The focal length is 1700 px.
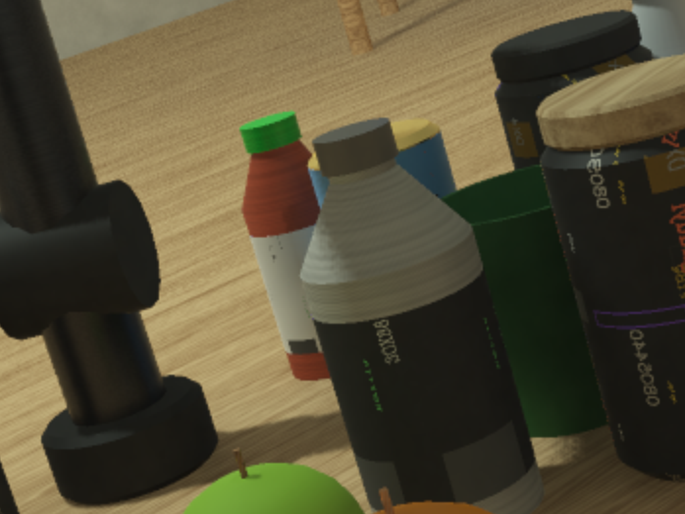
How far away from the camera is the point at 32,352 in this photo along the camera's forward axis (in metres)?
1.130

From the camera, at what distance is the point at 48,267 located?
772 millimetres

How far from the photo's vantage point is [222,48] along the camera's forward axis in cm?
280.7

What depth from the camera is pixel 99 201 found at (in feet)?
2.544

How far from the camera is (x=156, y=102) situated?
2.321 metres

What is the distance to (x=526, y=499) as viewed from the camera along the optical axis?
0.642 metres

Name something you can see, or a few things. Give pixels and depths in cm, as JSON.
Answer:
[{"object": "jar", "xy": [682, 267], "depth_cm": 59.9}]

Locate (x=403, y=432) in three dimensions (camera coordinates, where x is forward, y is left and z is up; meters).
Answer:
(0.625, -0.022, -0.065)

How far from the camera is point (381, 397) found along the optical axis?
62.3 centimetres

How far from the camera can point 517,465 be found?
0.639 m

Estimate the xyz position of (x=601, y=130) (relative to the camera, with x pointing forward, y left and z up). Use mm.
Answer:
(596, -91, 44)
